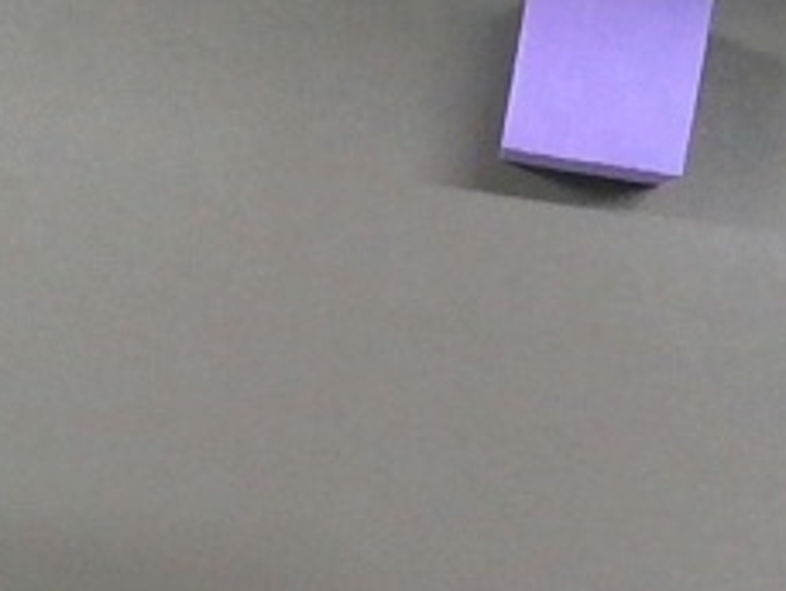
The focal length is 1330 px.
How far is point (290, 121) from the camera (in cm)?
50.6
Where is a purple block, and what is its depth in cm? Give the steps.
Pixel: (605, 87)
Opposite edges: (515, 61), (697, 92)
Span in pixels = sqrt((697 - 515)**2 + (92 - 61)**2) = 185 px
Real span ~ 6.1 cm
Distance from the camera = focal length * real span / span in pixels = 1330 * 6.1 / 185 = 43.9 cm
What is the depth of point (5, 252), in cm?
52.1
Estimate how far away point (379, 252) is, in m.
0.510
